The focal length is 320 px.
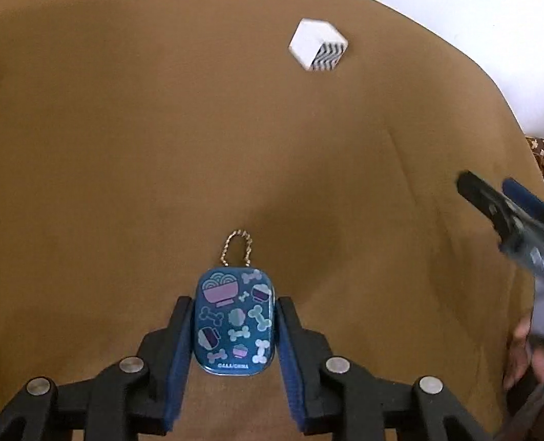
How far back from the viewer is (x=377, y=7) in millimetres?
377

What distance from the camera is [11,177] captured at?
0.128 meters

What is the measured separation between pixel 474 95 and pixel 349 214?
0.396 meters

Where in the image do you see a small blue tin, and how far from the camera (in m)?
(233, 322), 0.101 m

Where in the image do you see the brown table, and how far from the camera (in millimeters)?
(136, 123), 170 millimeters

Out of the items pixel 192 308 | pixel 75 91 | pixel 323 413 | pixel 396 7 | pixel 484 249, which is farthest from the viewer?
pixel 396 7

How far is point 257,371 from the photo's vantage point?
0.324 ft

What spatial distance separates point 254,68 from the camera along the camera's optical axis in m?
0.227

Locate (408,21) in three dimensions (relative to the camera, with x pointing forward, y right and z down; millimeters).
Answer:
(397, 227, -313)

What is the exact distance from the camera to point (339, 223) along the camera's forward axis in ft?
0.623

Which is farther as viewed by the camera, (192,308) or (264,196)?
(264,196)

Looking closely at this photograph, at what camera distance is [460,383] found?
0.178 metres

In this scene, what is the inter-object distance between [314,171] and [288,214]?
3.9cm

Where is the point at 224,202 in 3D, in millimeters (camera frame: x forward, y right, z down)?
(169, -26, -10)

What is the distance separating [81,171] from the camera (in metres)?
0.146

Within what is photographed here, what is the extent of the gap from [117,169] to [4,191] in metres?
0.068

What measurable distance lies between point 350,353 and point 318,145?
13.5 cm

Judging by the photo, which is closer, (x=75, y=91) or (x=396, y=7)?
(x=75, y=91)

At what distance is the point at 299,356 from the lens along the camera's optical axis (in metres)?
0.084
